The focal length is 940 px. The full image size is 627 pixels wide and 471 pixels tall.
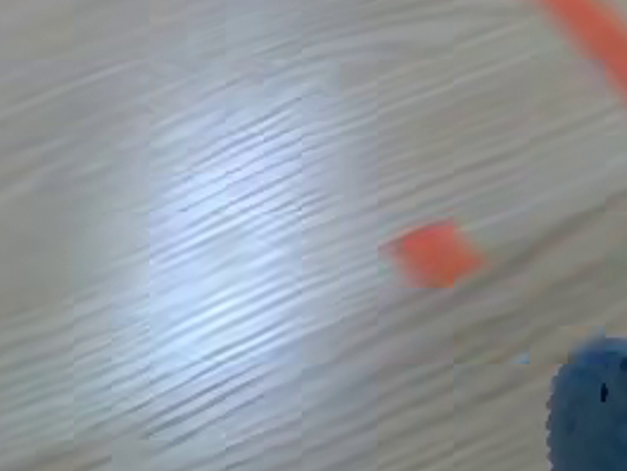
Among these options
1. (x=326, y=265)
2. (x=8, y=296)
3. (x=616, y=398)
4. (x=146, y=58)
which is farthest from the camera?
(x=146, y=58)

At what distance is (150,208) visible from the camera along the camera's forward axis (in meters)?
0.280

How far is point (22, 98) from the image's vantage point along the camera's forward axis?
0.296 metres

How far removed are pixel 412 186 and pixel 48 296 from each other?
11.5cm

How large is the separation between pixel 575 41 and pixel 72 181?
17.6 cm

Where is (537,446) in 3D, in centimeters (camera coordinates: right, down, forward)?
(5.9, 5.6, 25.6)

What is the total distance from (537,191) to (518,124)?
2.6 centimetres

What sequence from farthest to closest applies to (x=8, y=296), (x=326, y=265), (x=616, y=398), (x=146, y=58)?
1. (x=146, y=58)
2. (x=326, y=265)
3. (x=8, y=296)
4. (x=616, y=398)

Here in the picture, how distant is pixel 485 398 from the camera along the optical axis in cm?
26.1

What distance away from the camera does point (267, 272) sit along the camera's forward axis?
274mm

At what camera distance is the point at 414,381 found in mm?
261

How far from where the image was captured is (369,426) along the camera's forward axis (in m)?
0.252

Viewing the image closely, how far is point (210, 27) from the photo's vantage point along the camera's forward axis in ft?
1.058

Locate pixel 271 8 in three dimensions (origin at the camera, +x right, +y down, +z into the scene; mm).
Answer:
(-15, -77, 331)

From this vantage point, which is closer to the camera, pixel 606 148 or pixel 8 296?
pixel 8 296

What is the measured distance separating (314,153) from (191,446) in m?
0.104

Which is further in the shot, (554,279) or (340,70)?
(340,70)

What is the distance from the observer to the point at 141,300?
26.3 cm

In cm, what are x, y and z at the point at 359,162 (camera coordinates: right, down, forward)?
(1.3, -2.2, 30.0)

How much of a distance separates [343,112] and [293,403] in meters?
0.102

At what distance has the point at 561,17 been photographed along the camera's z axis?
34.4cm

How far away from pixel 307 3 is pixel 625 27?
0.108 meters

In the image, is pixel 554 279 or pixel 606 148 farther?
pixel 606 148
